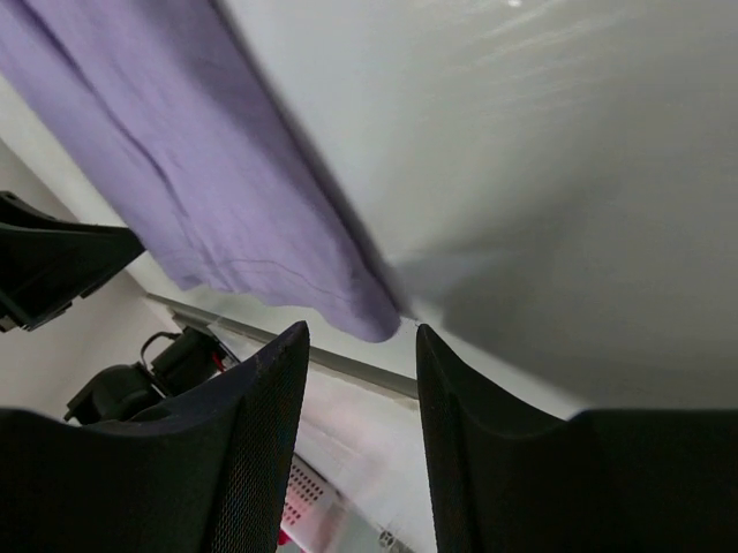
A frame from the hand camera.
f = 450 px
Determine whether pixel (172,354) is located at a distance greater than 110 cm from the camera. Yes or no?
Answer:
No.
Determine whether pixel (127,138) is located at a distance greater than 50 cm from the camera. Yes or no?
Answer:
No.
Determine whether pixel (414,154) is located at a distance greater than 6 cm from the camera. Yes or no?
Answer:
Yes.
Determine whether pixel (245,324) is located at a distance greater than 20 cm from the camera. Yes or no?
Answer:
Yes.
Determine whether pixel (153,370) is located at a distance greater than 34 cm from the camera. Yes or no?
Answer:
Yes.
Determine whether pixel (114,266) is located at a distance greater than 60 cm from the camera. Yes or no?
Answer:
No.
